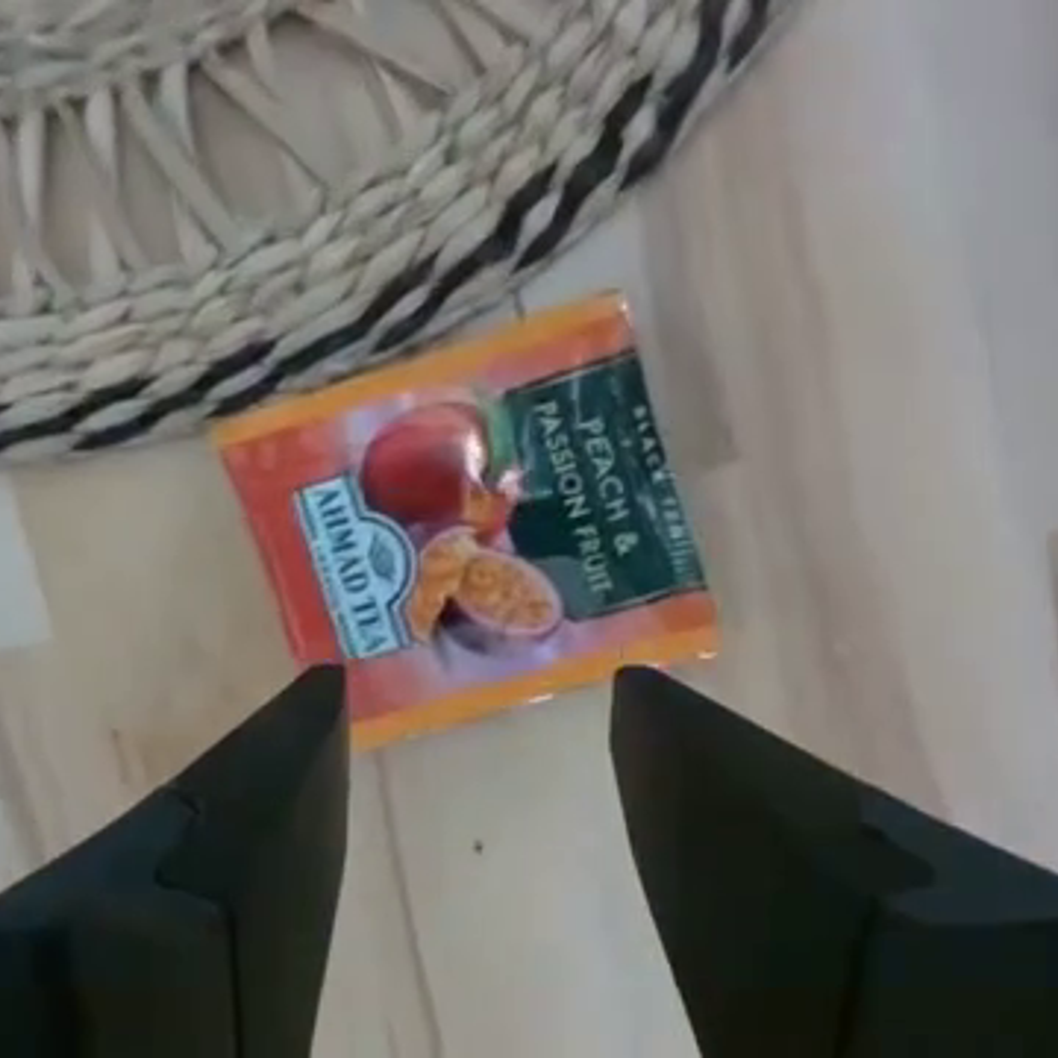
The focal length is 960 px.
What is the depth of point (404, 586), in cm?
17.5
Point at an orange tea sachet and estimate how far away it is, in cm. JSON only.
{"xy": [456, 486], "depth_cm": 17.3}
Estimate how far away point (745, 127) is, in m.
0.165
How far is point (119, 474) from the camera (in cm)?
18.1
